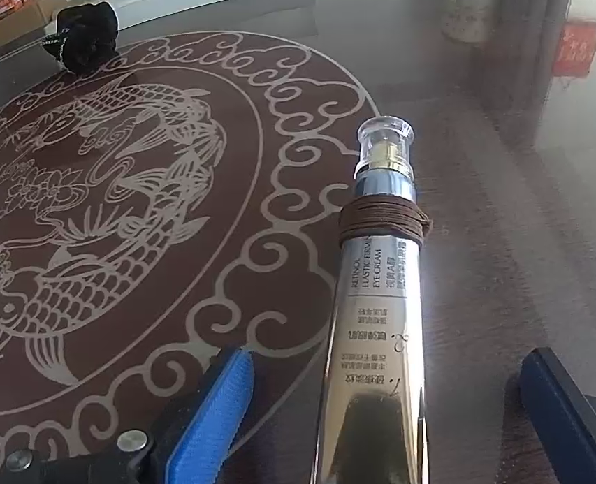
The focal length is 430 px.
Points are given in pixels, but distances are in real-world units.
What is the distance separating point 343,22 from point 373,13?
25mm

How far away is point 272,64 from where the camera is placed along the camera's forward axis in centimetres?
24.3

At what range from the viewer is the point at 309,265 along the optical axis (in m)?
0.149

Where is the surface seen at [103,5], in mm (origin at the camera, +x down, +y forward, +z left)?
(-174, 268, 157)

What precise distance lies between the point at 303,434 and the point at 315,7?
11.53 inches

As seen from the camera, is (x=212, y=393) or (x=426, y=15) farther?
(x=426, y=15)

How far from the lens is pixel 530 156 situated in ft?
0.545

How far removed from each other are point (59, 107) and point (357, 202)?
0.249 metres

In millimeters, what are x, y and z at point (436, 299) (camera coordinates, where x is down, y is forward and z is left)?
(19, 133, -44)

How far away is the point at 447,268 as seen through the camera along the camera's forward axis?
14.0 centimetres

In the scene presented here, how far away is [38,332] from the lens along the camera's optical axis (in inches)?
5.94

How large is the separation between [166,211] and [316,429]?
112 mm

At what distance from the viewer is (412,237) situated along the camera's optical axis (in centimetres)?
12.5

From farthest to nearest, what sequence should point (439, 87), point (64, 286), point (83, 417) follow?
point (439, 87), point (64, 286), point (83, 417)

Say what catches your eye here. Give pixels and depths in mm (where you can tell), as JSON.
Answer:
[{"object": "gold eye-cream tube", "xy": [372, 376], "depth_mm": 106}, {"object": "brown cord", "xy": [384, 223]}]

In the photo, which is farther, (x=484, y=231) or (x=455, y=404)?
(x=484, y=231)

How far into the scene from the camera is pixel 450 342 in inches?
4.86

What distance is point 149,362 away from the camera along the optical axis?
0.447ft
